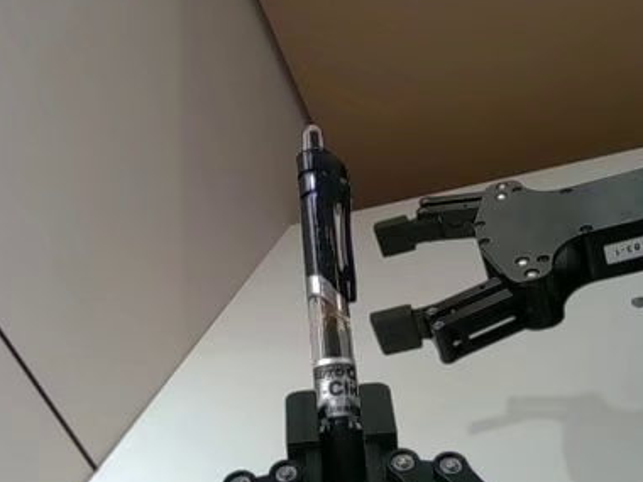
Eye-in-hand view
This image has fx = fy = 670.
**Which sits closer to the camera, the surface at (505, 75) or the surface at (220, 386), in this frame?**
Going with the surface at (220, 386).

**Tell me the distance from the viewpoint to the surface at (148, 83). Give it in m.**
The depth is 0.676 meters.

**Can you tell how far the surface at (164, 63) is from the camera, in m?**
It's roughly 0.695 meters from the lens.

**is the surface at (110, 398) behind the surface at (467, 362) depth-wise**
Yep.

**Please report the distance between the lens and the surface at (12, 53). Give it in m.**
The surface at (12, 53) sits about 0.548 meters away.

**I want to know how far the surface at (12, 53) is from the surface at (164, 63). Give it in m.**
About 0.178 meters, straight-line.

